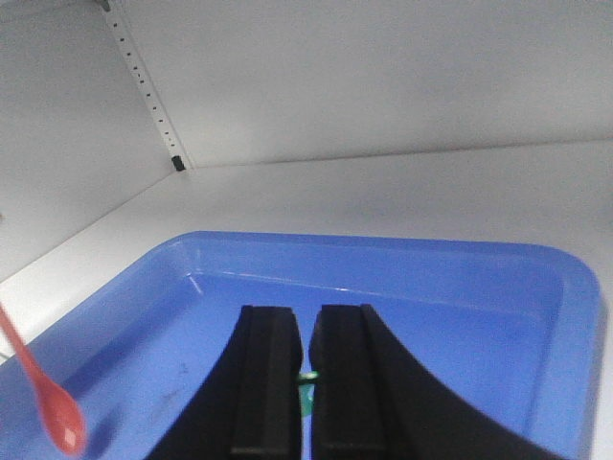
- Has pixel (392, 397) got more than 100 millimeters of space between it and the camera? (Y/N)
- N
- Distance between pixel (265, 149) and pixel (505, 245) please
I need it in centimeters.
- about 40.3 centimeters
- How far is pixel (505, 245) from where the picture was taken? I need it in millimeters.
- about 257 millimeters
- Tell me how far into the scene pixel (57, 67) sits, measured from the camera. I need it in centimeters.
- about 59.0 centimeters
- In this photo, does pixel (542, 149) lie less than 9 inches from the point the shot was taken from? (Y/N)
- N
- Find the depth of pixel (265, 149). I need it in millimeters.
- about 612 millimeters
